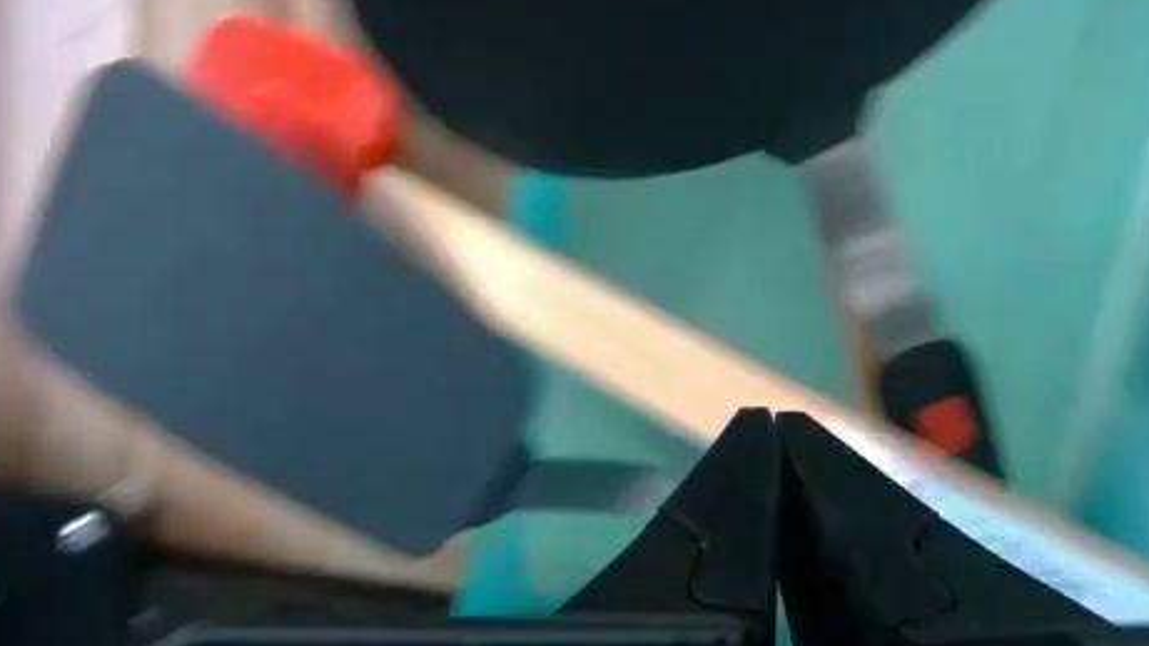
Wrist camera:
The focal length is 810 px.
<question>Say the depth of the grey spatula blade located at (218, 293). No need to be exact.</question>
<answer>approx. 7 in</answer>
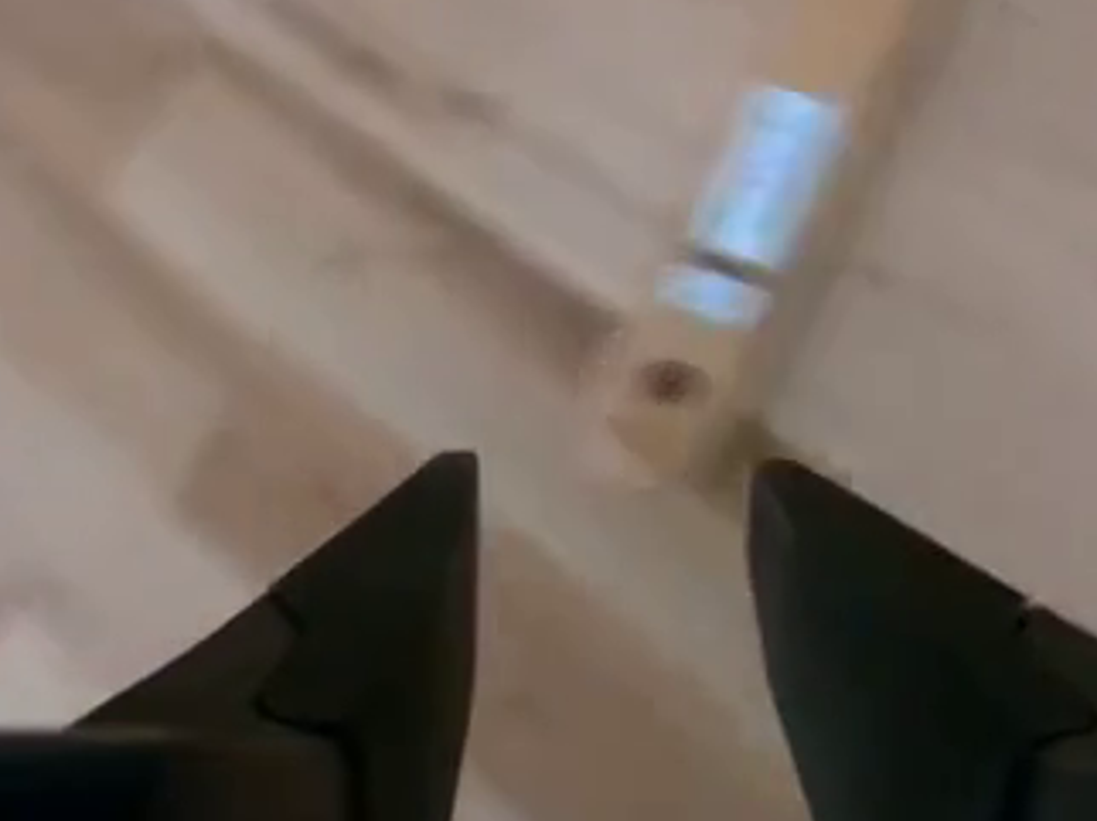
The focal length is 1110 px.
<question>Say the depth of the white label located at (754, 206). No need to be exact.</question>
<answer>approx. 8 in</answer>
